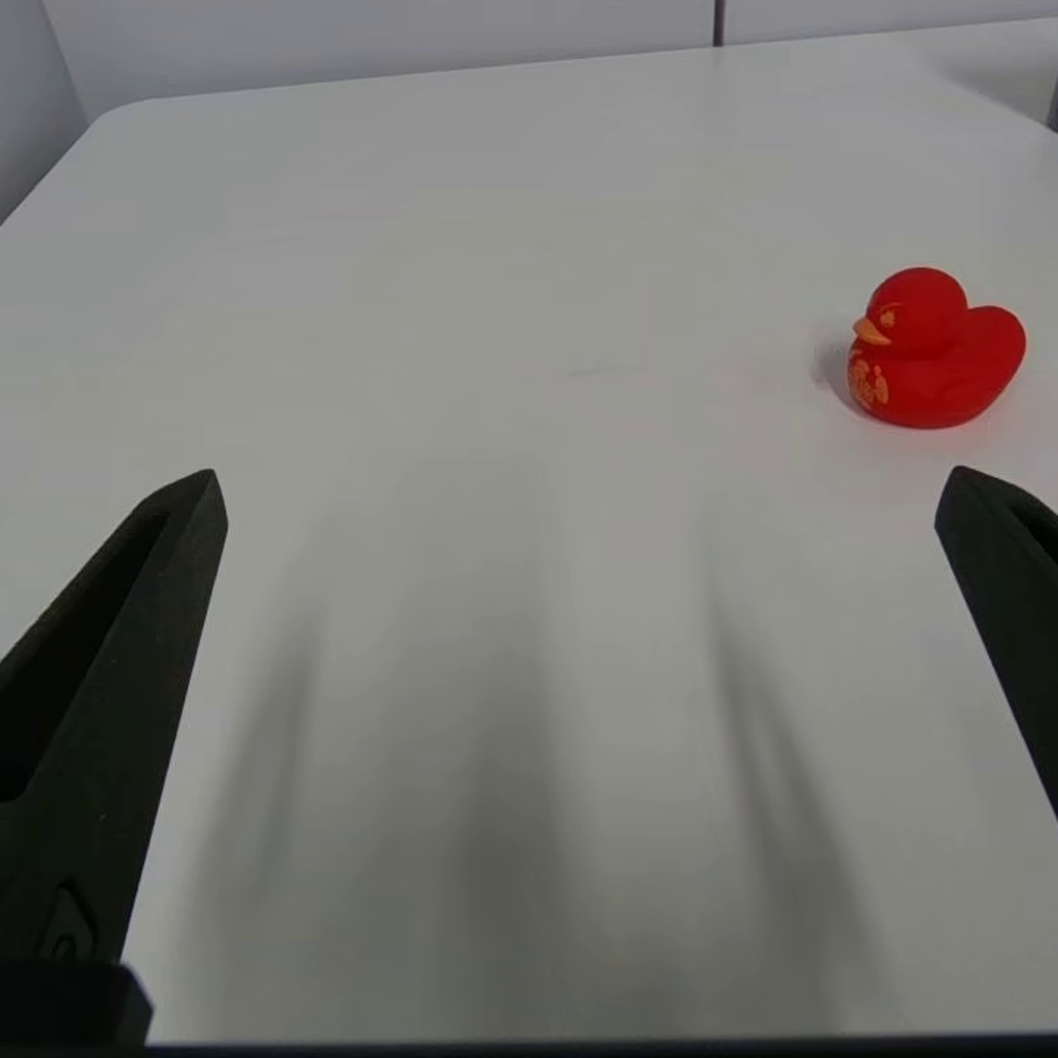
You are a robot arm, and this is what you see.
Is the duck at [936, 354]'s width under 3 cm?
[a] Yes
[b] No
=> b
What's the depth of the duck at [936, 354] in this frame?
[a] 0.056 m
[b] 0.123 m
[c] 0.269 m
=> c
